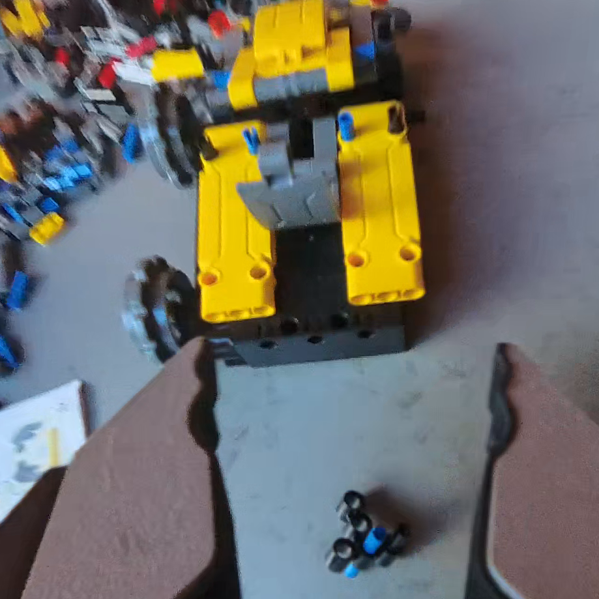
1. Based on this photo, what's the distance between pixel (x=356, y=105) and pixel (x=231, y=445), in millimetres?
130 millimetres
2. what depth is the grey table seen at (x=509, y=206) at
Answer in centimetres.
19.7 centimetres
